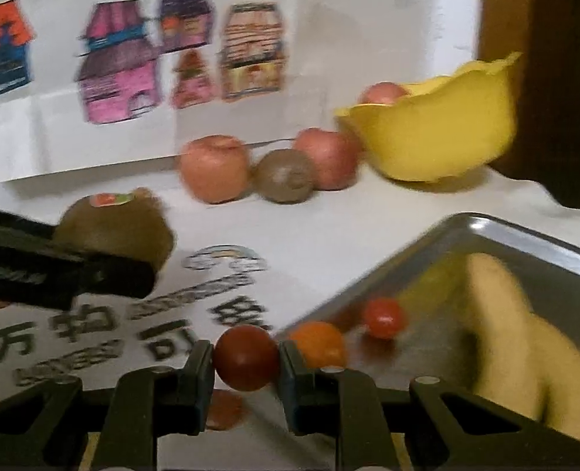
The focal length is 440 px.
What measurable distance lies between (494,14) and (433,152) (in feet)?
0.892

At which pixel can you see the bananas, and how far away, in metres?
[529,341], 0.196 metres

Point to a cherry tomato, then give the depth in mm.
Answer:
(246, 357), 120 mm

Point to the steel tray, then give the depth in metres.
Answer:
(535, 253), 0.350 metres

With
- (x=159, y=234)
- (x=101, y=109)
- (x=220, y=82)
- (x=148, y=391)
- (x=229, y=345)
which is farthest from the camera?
(x=220, y=82)

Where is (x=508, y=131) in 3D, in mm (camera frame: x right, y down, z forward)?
(228, -107, 406)

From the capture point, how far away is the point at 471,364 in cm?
23.8

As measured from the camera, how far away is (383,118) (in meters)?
0.403

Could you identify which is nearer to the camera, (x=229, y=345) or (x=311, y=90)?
(x=229, y=345)

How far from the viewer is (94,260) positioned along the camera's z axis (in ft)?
0.501

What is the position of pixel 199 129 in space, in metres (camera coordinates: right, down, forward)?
(-0.087, -0.105, 0.416)

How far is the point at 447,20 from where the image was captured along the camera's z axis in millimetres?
553

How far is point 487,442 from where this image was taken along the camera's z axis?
0.063 m

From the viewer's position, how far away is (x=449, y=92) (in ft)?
1.193

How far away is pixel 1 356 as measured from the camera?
208 millimetres

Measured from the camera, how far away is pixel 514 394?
17.3cm

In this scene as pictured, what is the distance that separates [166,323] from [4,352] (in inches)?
4.02

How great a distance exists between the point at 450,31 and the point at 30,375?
25.06 inches

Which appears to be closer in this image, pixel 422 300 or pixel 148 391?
pixel 148 391

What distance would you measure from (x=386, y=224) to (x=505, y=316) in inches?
7.53
